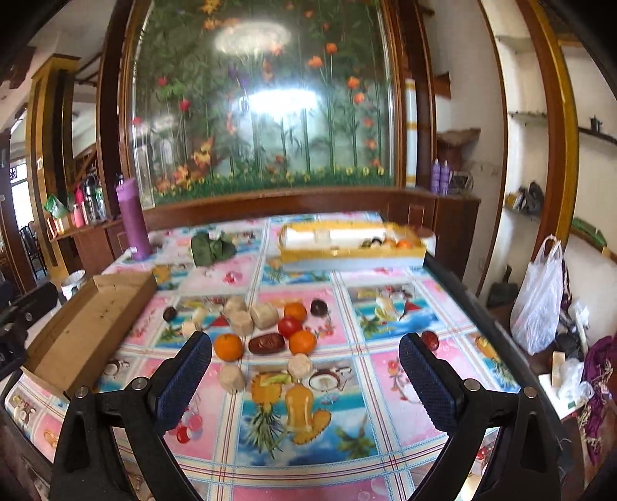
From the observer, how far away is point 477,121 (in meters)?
1.107

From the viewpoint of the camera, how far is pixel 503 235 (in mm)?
953

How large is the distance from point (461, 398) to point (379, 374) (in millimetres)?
200

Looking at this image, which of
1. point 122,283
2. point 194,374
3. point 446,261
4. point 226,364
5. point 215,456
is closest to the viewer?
point 194,374

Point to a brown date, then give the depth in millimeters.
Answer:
(267, 343), 266 millimeters

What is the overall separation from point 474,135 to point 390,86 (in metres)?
0.667

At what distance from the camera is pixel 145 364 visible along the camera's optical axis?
24.4 centimetres

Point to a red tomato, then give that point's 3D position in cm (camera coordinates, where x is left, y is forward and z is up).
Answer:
(289, 326), at (1.9, 28.7, -7.5)

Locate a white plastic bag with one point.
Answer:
(540, 301)

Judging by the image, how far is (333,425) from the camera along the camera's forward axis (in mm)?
186

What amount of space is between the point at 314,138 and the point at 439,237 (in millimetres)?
1024

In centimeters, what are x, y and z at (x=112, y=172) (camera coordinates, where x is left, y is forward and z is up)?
(140.9, 120.9, 68.4)

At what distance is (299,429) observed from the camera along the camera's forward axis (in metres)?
0.183

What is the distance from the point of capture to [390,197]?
1.413 meters

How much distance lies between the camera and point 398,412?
0.190 metres

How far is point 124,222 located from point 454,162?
1.838 meters

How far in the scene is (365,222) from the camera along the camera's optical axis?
0.600 m

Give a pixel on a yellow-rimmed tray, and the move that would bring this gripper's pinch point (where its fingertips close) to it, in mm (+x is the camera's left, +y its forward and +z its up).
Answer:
(347, 254), offset (-77, 297, 57)

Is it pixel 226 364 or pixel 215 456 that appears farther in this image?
pixel 226 364

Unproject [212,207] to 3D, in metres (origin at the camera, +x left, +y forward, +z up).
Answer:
(0.561, 1.336, 0.354)

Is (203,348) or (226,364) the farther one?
(226,364)
